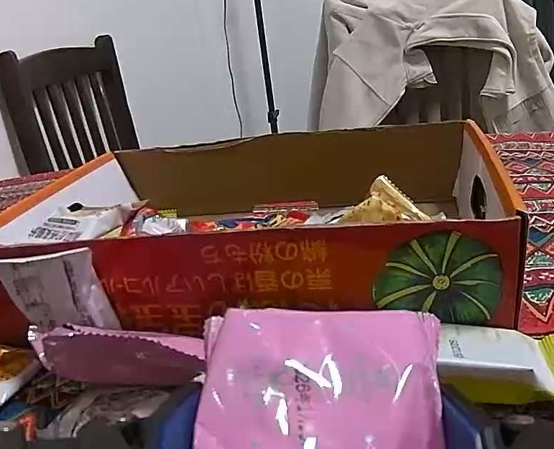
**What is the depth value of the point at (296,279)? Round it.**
25 centimetres

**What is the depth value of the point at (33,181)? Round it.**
80 centimetres

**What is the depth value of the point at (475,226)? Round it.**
22 centimetres

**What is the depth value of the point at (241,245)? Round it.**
25 centimetres

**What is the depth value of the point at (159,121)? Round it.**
150 centimetres

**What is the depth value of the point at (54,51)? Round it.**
105 centimetres

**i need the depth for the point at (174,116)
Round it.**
158 centimetres

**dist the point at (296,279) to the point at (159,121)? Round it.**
134 centimetres

